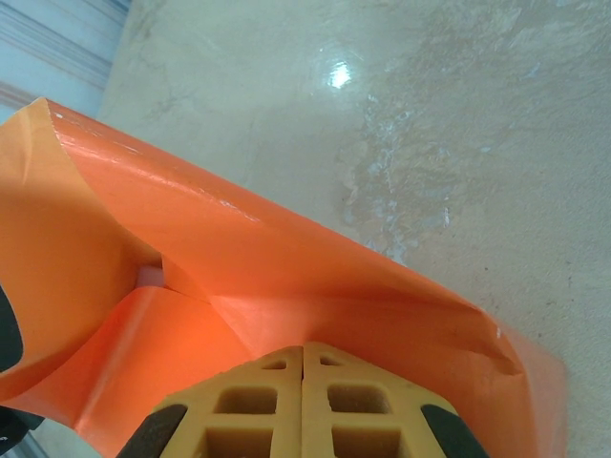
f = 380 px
**Need depth of the point at column 71, row 16 from the camera.**
approx. 0.578 meters

**If you measured from the camera, would the point at column 328, row 237 or the point at column 326, row 48 be closer?**
the point at column 328, row 237

**For the point at column 23, row 307 and the point at column 399, row 326, how much farther from the camera is the first?**
approx. 0.027 meters

**From this vantage point, how far off is the point at column 159, row 46?**
approx. 0.518 meters

**how about the point at column 177, row 173, is it farther than 0.034 meters from the camera
Write 1 for yes and 0 for no.**
1

